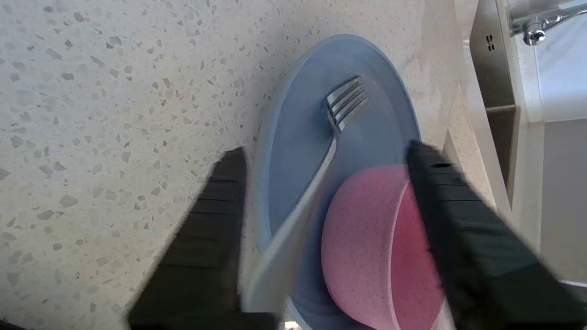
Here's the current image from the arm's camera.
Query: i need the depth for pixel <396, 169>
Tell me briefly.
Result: The depth of pixel <396, 169> is 0.201 m.
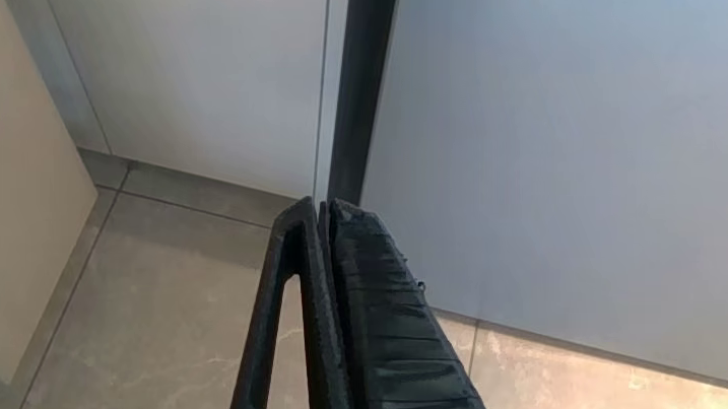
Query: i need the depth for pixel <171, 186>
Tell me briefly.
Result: The depth of pixel <171, 186> is 0.977 m.
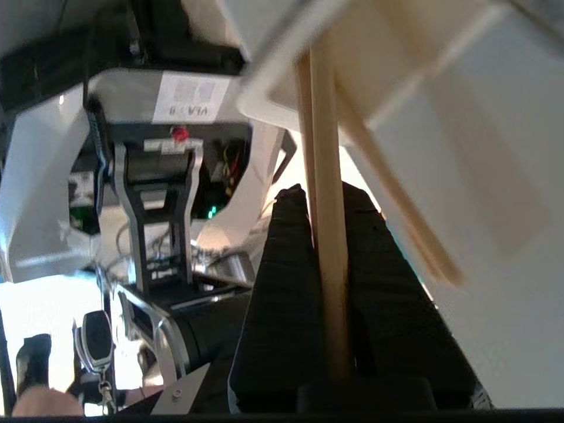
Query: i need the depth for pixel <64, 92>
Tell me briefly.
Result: The depth of pixel <64, 92> is 0.489 m.
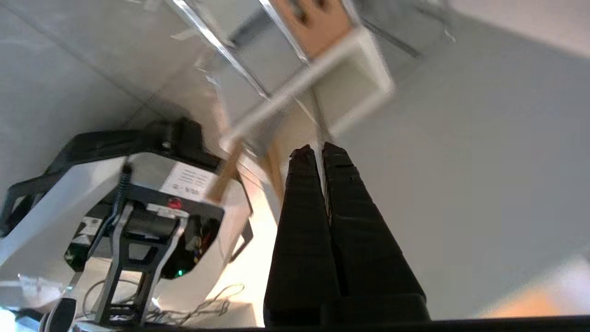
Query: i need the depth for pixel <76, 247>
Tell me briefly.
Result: The depth of pixel <76, 247> is 0.752 m.
